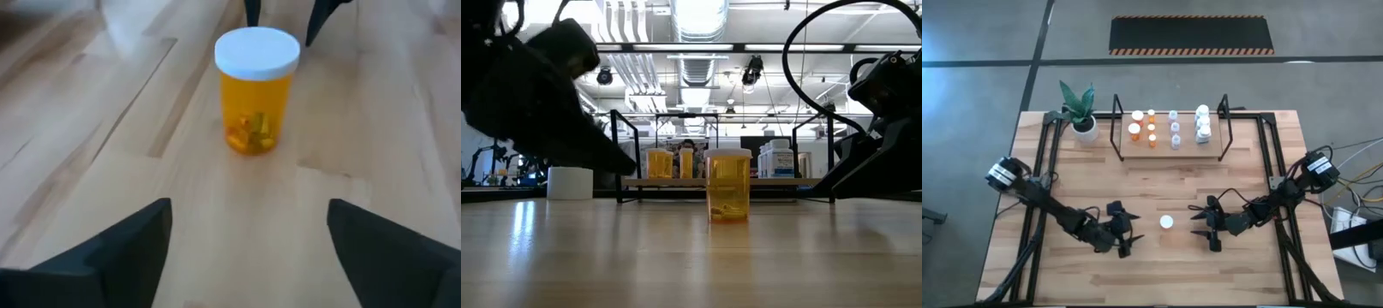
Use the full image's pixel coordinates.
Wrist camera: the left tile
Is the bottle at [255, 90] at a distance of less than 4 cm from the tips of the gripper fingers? nope
